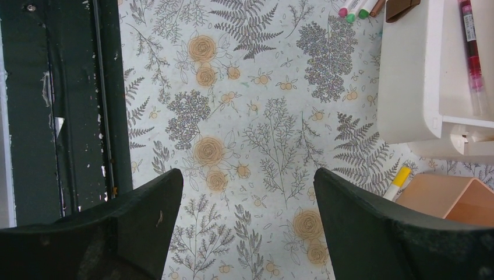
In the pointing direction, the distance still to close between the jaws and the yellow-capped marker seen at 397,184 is 9.8 cm.
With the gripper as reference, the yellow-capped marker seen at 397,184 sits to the right.
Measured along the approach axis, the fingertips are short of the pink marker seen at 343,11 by 29.8 cm.
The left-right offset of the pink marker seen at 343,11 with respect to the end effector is 13.8 cm to the right.
